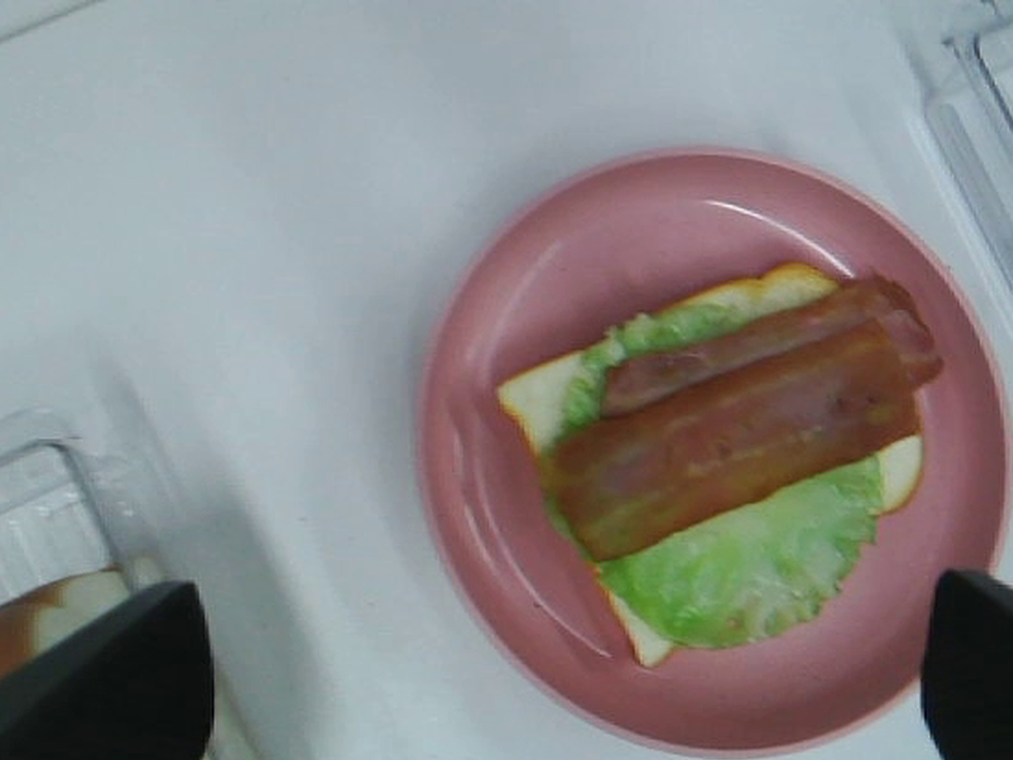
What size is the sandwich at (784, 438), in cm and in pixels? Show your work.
Real span ≈ 15.0 cm
Endpoints: (568, 540), (941, 366)
Span in the image = √((941 − 568)² + (540 − 366)²) = 412 px
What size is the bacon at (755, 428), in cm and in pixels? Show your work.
Real span ≈ 12.6 cm
Endpoints: (560, 509), (903, 368)
Span in the image = √((903 − 560)² + (509 − 368)²) = 371 px
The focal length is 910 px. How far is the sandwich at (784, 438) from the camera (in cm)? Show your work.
Depth = focal length × real span / span in the image = 910 × 15.0 / 412 = 33.1 cm
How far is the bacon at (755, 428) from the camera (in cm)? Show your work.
Depth = focal length × real span / span in the image = 910 × 12.6 / 371 = 30.9 cm
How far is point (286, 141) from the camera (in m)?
0.343
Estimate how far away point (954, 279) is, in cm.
32.3
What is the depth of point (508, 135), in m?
0.348
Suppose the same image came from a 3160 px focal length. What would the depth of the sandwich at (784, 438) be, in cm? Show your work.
Depth = focal length × real span / span in the image = 3160 × 15.0 / 412 = 115.0 cm
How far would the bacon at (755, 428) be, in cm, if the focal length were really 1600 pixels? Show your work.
Depth = focal length × real span / span in the image = 1600 × 12.6 / 371 = 54.3 cm
